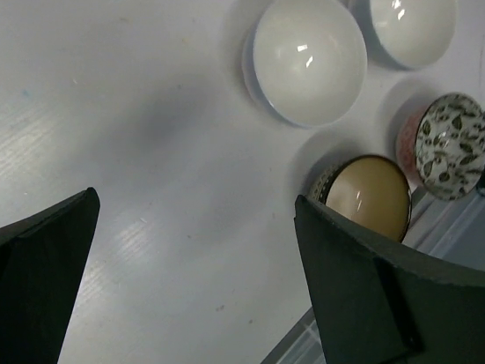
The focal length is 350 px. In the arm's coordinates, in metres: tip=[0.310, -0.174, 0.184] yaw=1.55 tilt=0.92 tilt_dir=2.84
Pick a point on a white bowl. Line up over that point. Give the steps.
White bowl: pixel (304, 54)
Going straight down, the gripper lands at: (139, 176)
Gap right in the image ≈ 0.162 m
Gap up in the image ≈ 0.123 m
Image right, in the arm's axes = (cos(yaw), sin(yaw)) = (cos(1.55), sin(1.55)) = (0.021, 1.000)
Image up, in the arm's axes = (-sin(yaw), cos(yaw)) = (-1.000, 0.021)
Move = gap right × image right + gap up × image up = 0.162 × (0.021, 1.000) + 0.123 × (-1.000, 0.021) = (-0.120, 0.165) m
New position = tip + move = (0.310, -0.174) + (-0.120, 0.165) = (0.190, -0.009) m
Distance to move = √((-0.120)² + 0.165²) = 0.204 m
Lined up before moving (within 0.02 m)? 0.204 ≥ 0.02, so no
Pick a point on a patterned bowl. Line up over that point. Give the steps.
Patterned bowl: pixel (442, 142)
Going straight down, the gripper lands at: (139, 176)
Gap right in the image ≈ 0.368 m
Gap up in the image ≈ 0.039 m
Image right, in the arm's axes = (cos(yaw), sin(yaw)) = (cos(1.55), sin(1.55)) = (0.021, 1.000)
Image up, in the arm's axes = (-sin(yaw), cos(yaw)) = (-1.000, 0.021)
Move = gap right × image right + gap up × image up = 0.368 × (0.021, 1.000) + 0.039 × (-1.000, 0.021) = (-0.031, 0.369) m
New position = tip + move = (0.310, -0.174) + (-0.031, 0.369) = (0.279, 0.195) m
Distance to move = √((-0.031)² + 0.369²) = 0.370 m
Lined up before moving (within 0.02 m)? 0.370 ≥ 0.02, so no
